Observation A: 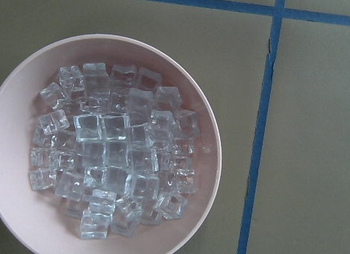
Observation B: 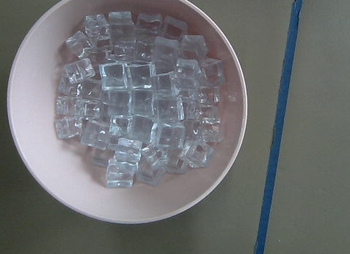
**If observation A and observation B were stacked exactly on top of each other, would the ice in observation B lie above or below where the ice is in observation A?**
above

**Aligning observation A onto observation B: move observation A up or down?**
up

